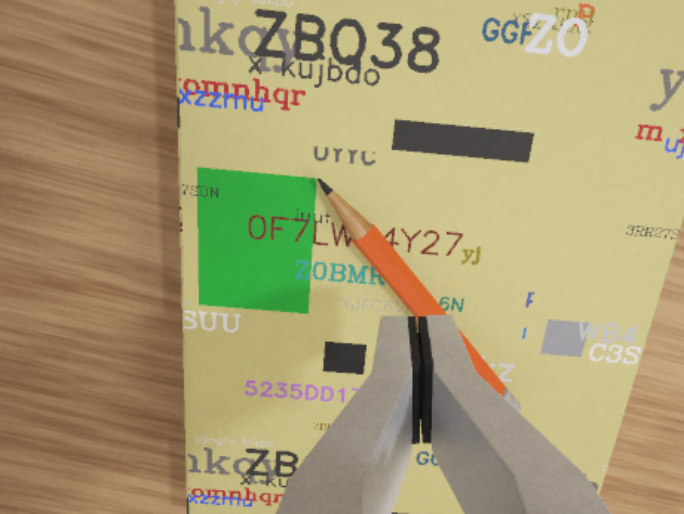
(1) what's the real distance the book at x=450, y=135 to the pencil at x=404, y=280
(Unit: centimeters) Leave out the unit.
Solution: 4.5
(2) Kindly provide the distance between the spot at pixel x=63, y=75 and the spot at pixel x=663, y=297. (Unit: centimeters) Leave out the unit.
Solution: 21.9
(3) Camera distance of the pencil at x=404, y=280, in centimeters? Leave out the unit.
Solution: 18.8
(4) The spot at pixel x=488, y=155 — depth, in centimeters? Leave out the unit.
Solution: 17.9
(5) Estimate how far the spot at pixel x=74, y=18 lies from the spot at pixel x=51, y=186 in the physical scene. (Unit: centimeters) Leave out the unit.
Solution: 5.6
